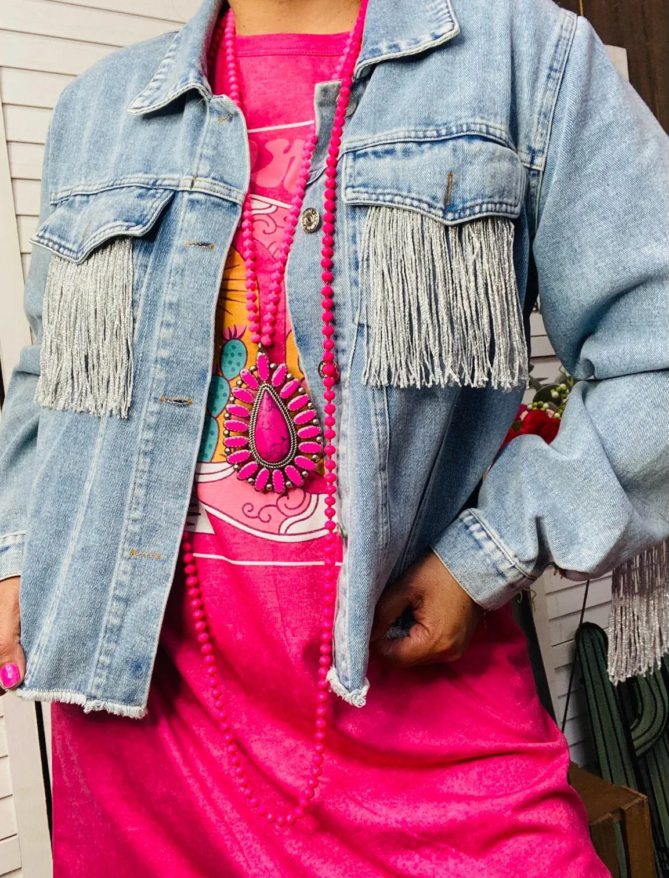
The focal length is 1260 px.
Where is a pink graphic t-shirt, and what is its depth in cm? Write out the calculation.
Pixel: (272, 191)
Endpoints: (246, 573), (281, 38)
Size in the image = √((281 − 246)² + (573 − 38)²) = 536 px
Physical size ≈ 44.2 cm
Distance from the camera = focal length × physical size / size in the image = 1260 × 44.2 / 536 = 103.9 cm
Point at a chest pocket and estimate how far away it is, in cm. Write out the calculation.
Pixel: (439, 261)
Endpoints: (429, 141), (451, 383)
Size in the image = √((451 − 429)² + (383 − 141)²) = 243 px
Physical size ≈ 18.8 cm
Distance from the camera = focal length × physical size / size in the image = 1260 × 18.8 / 243 = 97.5 cm
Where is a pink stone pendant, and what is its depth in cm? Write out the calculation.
Pixel: (270, 427)
Endpoints: (260, 352), (281, 492)
Size in the image = √((281 − 260)² + (492 − 352)²) = 142 px
Physical size ≈ 11.4 cm
Distance from the camera = focal length × physical size / size in the image = 1260 × 11.4 / 142 = 101.2 cm
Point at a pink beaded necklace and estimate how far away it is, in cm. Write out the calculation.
Pixel: (297, 418)
Endpoints: (267, 817), (365, 0)
Size in the image = √((365 − 267)² + (817 − 0)²) = 823 px
Physical size ≈ 66.1 cm
Distance from the camera = focal length × physical size / size in the image = 1260 × 66.1 / 823 = 101.2 cm
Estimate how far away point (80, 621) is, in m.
1.035
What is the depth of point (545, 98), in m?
0.989
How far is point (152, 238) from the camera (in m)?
1.040
